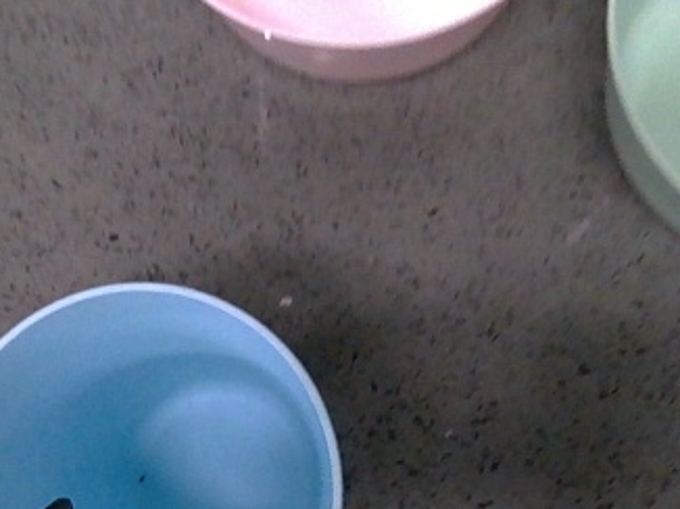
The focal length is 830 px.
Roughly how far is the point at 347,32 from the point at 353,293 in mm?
80

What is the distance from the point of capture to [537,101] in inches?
9.82

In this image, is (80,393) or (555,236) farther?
(555,236)

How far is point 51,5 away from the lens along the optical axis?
26.7cm

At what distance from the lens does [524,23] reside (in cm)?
25.6

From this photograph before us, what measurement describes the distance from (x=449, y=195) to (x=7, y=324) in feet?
0.441

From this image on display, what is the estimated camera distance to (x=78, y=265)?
9.64 inches

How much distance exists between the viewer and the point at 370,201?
245mm

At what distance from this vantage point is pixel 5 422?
0.164 meters

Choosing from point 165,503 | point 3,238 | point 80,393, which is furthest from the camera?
point 3,238

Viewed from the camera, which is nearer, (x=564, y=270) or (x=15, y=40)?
(x=564, y=270)

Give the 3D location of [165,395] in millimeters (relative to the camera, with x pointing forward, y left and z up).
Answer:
(224, 48, -39)

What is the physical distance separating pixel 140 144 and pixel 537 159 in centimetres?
11.7

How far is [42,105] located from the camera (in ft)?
0.848

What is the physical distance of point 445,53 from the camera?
0.789ft

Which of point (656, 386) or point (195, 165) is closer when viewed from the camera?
point (656, 386)

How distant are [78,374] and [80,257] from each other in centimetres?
7.2

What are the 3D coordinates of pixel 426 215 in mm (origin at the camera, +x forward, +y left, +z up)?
(243, -25, 11)

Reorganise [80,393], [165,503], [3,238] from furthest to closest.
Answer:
[3,238], [165,503], [80,393]

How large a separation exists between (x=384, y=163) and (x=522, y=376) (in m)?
0.073

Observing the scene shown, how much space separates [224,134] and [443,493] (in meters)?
0.123

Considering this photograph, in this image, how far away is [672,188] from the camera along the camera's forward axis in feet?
0.662

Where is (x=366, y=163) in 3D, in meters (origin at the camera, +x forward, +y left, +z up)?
(0.248, -0.008, 0.026)
